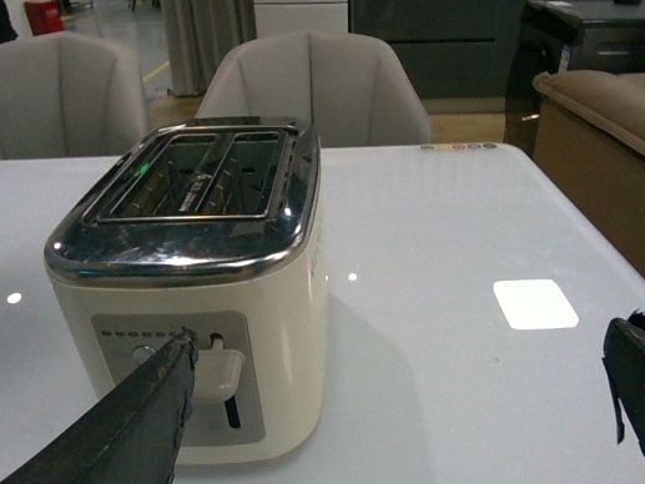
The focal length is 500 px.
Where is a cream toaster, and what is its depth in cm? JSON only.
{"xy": [201, 281], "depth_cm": 24.7}
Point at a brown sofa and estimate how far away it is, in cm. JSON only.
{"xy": [639, 131], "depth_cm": 120.5}
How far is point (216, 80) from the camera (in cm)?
97.0
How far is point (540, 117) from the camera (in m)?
1.708
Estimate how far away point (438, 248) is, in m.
0.599
